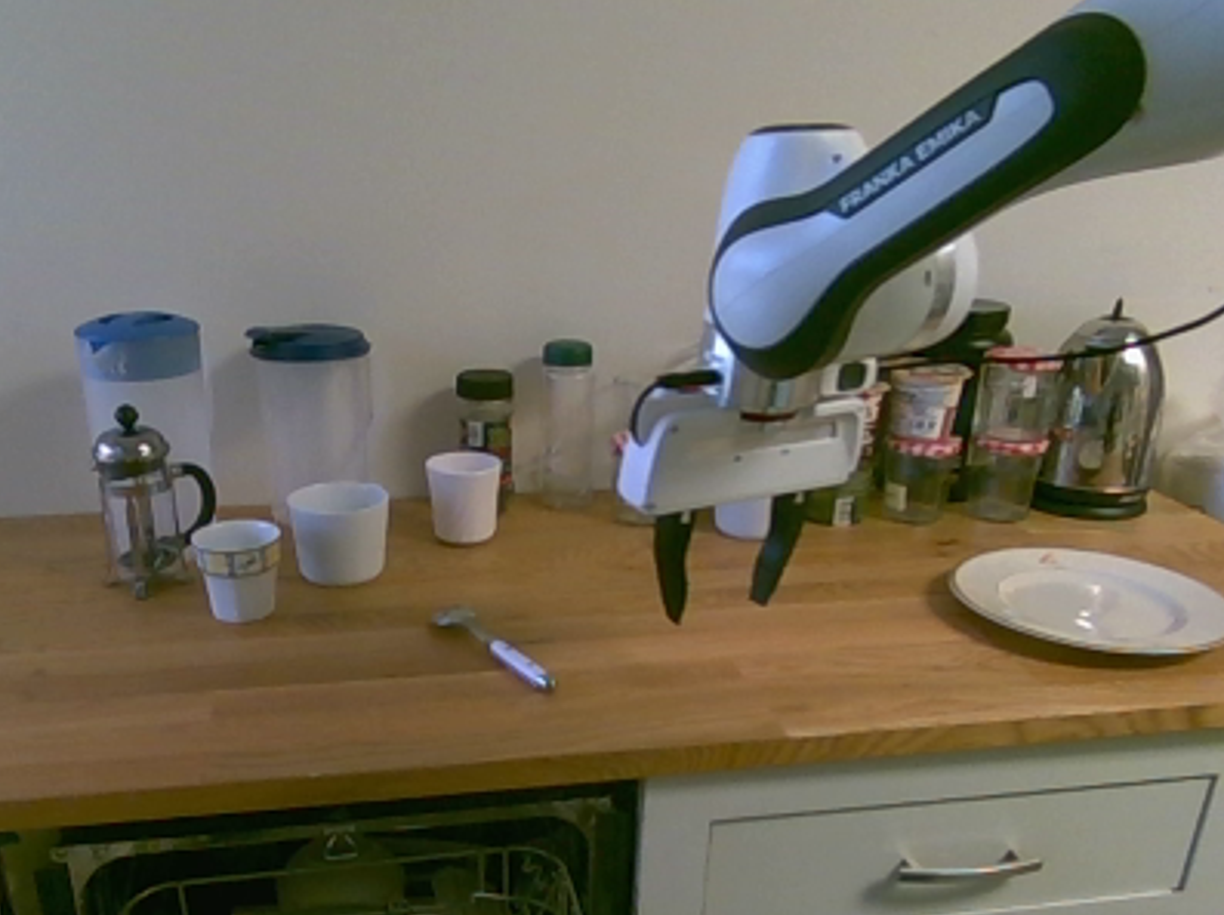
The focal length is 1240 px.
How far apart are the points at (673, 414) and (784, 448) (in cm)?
10.9
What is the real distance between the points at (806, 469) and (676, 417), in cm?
13.6
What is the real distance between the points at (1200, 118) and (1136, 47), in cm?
4.5
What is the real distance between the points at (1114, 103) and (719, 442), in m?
0.344
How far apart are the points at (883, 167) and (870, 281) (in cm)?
5.7
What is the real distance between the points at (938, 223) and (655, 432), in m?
0.250
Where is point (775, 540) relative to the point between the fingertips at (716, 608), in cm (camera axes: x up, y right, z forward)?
5.2, 4.2, -1.5
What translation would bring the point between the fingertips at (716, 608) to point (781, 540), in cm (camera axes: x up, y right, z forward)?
5.2, 4.7, -1.5
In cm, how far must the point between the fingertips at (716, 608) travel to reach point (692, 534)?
8.6
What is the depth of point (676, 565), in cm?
90.6
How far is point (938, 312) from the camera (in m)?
0.743
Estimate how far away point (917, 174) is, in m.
0.624
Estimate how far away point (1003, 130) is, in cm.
59.3
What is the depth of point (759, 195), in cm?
78.4
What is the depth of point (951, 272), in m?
0.735
